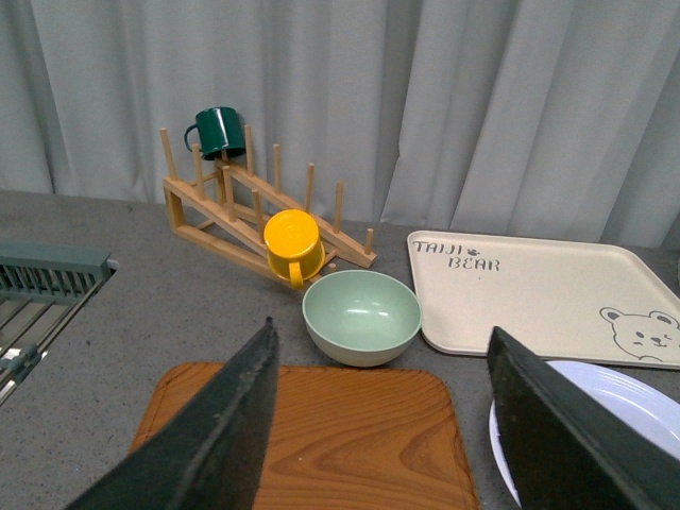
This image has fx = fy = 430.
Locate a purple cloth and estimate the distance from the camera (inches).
not found
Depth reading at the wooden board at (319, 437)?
15.5 in
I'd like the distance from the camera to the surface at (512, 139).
25.5 in
